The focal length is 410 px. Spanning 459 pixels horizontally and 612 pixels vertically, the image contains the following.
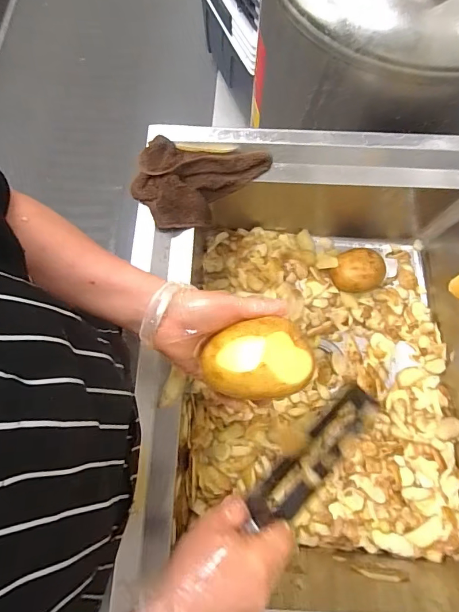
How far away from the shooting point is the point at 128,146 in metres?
1.378

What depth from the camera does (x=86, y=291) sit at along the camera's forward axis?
1.213ft

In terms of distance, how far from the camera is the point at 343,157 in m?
0.565

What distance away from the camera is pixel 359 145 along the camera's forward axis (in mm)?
561

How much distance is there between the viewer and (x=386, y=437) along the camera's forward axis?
0.719 meters

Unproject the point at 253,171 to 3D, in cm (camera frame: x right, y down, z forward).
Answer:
(3.5, -20.3, 56.4)

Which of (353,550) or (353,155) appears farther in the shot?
(353,550)

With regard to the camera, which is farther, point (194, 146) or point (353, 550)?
point (353, 550)

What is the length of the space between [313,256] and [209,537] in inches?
20.60

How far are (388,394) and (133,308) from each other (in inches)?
20.70

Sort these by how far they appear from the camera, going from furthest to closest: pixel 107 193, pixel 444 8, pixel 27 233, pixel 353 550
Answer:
1. pixel 107 193
2. pixel 353 550
3. pixel 444 8
4. pixel 27 233

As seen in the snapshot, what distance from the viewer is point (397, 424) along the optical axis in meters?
0.726

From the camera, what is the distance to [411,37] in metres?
0.473

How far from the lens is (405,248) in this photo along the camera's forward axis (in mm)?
782

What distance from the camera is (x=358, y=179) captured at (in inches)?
22.57

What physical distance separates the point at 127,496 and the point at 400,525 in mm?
464

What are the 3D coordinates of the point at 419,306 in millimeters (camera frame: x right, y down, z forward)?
(349, -13, 765)

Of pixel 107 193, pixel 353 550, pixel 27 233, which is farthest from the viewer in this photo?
pixel 107 193

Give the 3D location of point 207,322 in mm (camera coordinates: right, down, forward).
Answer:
(-20, 8, 375)

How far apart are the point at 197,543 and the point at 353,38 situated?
58.4 cm

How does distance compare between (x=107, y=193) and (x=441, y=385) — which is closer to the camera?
(x=441, y=385)

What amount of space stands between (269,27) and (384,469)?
2.569 ft

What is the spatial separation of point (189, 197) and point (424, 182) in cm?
34.6
